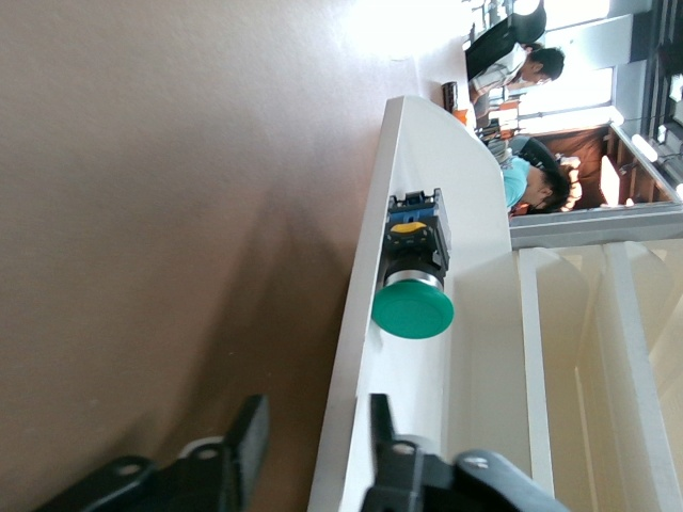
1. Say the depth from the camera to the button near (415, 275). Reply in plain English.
The button near (415, 275) sits 20.2 centimeters from the camera.
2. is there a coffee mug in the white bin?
No, no mug there.
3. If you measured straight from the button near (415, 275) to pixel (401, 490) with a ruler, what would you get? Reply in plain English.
The direct distance between the button near (415, 275) and pixel (401, 490) works out to 12.0 centimeters.
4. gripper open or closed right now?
It's open, with a clear gap between the two black fingers.
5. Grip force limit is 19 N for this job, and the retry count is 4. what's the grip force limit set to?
19 N
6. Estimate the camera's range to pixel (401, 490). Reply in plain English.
The distance between the lens and pixel (401, 490) is 9.2 centimeters.
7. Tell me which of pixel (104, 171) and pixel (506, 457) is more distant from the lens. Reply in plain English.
Between pixel (104, 171) and pixel (506, 457), the greater distance from the camera belongs to pixel (506, 457).
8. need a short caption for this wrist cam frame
A gripper reaches toward a green push button resting in a white bin on a brown surface.
